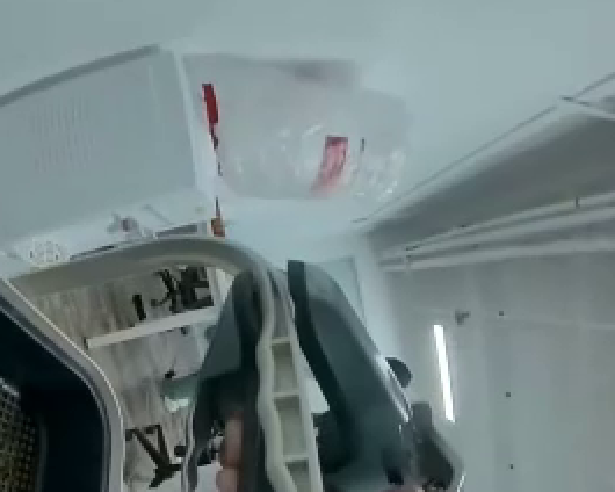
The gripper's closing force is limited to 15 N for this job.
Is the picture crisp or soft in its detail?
The picture is soft and somewhat blurry.

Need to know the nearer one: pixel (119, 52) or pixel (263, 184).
Pixel (119, 52).

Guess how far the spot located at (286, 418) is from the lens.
About 0.100 meters.

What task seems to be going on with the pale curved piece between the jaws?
Gripping or holding the curved piece

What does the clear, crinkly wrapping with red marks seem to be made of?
It seems to be made of thin transparent plastic.

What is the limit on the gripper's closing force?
The closing force is limited to 15 N.

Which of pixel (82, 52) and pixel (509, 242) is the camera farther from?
Pixel (509, 242).

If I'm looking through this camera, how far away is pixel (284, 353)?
About 0.114 meters.

